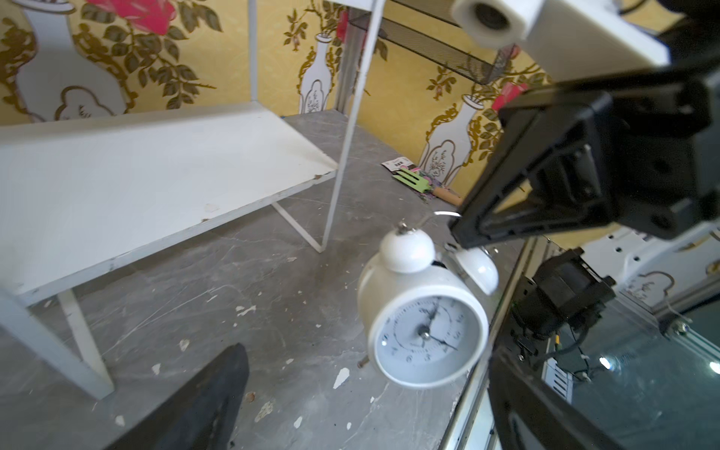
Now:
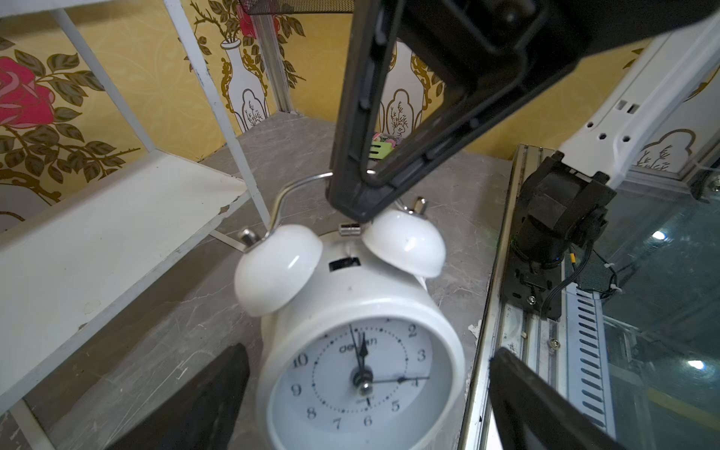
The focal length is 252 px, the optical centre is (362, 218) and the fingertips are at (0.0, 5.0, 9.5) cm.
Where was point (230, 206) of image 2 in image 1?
[321, 177]
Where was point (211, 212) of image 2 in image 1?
[307, 175]
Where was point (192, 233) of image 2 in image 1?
[291, 185]
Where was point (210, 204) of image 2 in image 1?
[305, 167]
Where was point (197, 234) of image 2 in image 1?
[295, 187]
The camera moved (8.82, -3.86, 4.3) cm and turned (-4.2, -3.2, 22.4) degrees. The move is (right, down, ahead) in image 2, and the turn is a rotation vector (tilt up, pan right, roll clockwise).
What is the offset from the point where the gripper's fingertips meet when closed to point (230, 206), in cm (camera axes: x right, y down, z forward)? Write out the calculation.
Same point in image 1: (321, 177)
Lens distortion: small
Without the rotation = (321, 177) rotated by (4.2, 3.2, -22.4) degrees = (318, 175)
Disparity in x = 318 - 230 = 88 px
Pixels from centre = 318 - 362 = -44 px
Depth = (focal length * move right - pixels from centre * move ahead) / disparity = (252 * 8.82 - (-44) * 4.3) / 88 = (2222.64 - (-189.2)) / 88 = 2411.84 / 88 = 27.4 cm
Right of the camera: about -14.3 cm
Down from the camera: about -1.1 cm
Offset = (right, down, depth) - fingertips = (-14.3, -1.1, 27.4) - (0.0, 5.0, 9.5) = (-14.3, -6.1, 17.9) cm
Between the fingers? no
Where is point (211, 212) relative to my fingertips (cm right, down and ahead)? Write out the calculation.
Same point in image 1: (307, 175)
Lens distortion: small
Without the rotation = (307, 175) rotated by (4.2, 3.2, -22.4) degrees = (305, 178)
Disparity in x = 305 - 211 = 94 px
Pixels from centre = 305 - 362 = -57 px
Depth = (focal length * move right - pixels from centre * move ahead) / disparity = (252 * 8.82 - (-57) * 4.3) / 94 = (2222.64 - (-245.1)) / 94 = 2467.74 / 94 = 26.3 cm
Right of the camera = (x - centre x) * depth / focal length = (211 - 362) * 26.3 / 252 = -15.8 cm
Down from the camera = (y - centre y) * depth / focal length = (212 - 218) * 26.3 / 252 = -0.6 cm
Offset = (right, down, depth) - fingertips = (-15.8, -0.6, 26.3) - (0.0, 5.0, 9.5) = (-15.8, -5.6, 16.8) cm
Between the fingers? no
